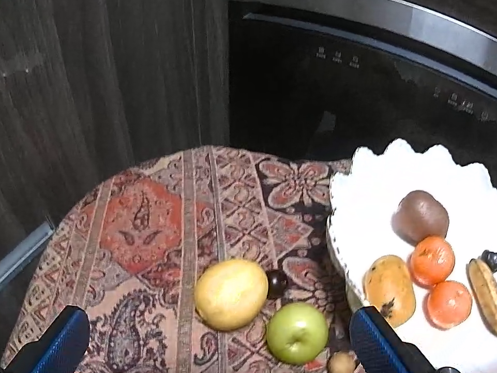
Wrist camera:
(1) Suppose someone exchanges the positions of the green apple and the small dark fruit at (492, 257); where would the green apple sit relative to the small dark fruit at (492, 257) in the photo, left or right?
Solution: right
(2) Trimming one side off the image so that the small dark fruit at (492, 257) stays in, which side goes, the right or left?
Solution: left
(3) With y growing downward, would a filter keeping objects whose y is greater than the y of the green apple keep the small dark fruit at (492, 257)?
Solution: no
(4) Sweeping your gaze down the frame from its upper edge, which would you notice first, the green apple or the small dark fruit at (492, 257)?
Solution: the small dark fruit
